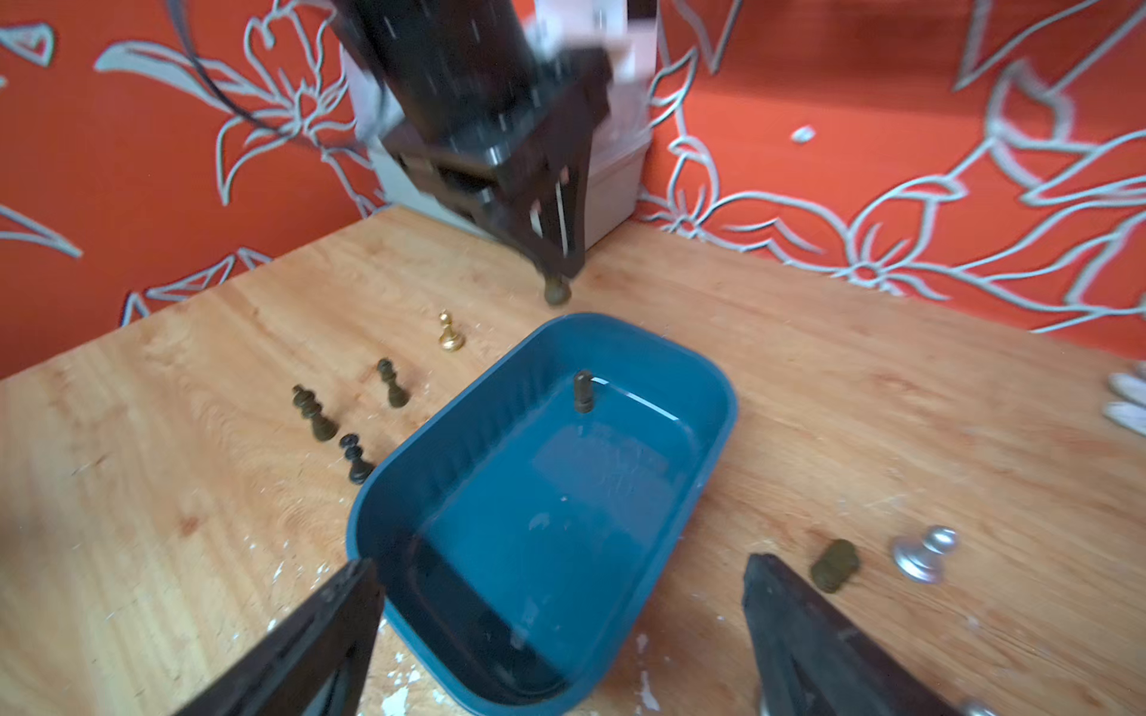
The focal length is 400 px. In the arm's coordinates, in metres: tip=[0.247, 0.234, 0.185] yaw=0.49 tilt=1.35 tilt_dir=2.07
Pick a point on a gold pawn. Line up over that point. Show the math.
Gold pawn: at (450, 332)
Where the gripper would land: (572, 703)
Error right in the image ≈ -0.126 m
Error up in the image ≈ 0.297 m
Image right, in the arm's axes = (cos(yaw), sin(yaw)) = (cos(0.49), sin(0.49)) = (0.882, 0.471)
Image up, in the arm's axes = (-sin(yaw), cos(yaw)) = (-0.471, 0.882)
Move = error right × image right + error up × image up = -0.126 × (0.882, 0.471) + 0.297 × (-0.471, 0.882) = (-0.251, 0.203) m
Goal = tip + move = (0.247, 0.234) + (-0.251, 0.203) = (-0.004, 0.437) m
Length of the move = √((-0.251)² + 0.203²) = 0.323 m
Lined up to begin with (within 0.02 m)? 0.323 ≥ 0.02, so no
